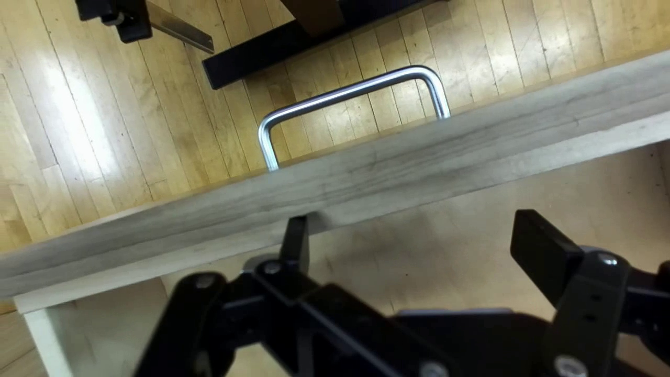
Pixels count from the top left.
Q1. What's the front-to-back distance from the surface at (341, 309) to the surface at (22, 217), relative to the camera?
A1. ~106 cm.

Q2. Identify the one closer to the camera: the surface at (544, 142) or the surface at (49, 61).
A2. The surface at (544, 142).

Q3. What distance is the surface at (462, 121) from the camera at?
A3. ~14 cm.

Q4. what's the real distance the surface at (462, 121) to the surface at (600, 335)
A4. ~8 cm.

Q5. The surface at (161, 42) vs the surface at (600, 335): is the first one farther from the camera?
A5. Yes.

